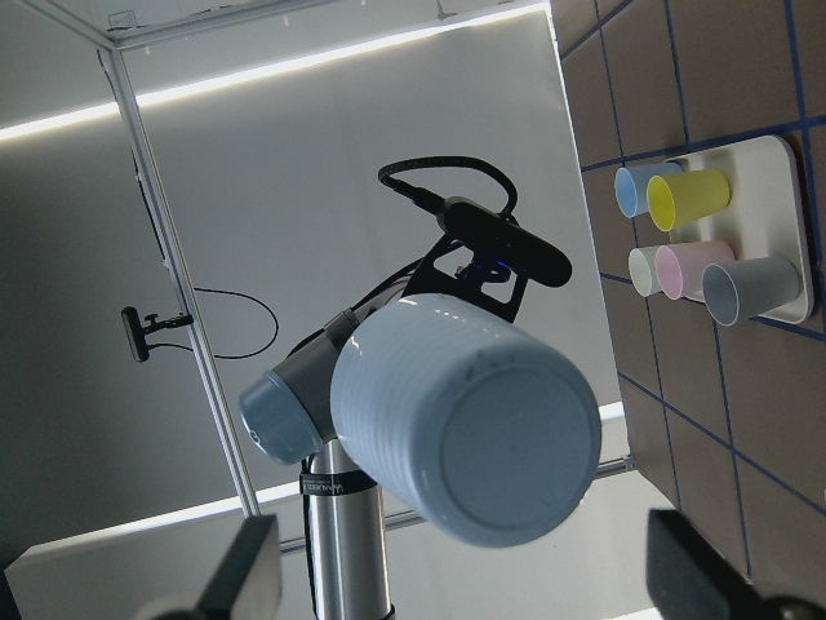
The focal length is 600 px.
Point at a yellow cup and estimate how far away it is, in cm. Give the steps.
Position in the image: (684, 196)
Opposite edges: (685, 171), (692, 220)
Size in the image = sqrt((692 - 685)**2 + (220 - 171)**2) = 49 px
Actual size ~ 6.4 cm
Distance = focal length * actual size / size in the image = 600 * 6.4 / 49 = 78.4 cm
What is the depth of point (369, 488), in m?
0.588
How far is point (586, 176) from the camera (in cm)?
129.9
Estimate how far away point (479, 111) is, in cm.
236.1
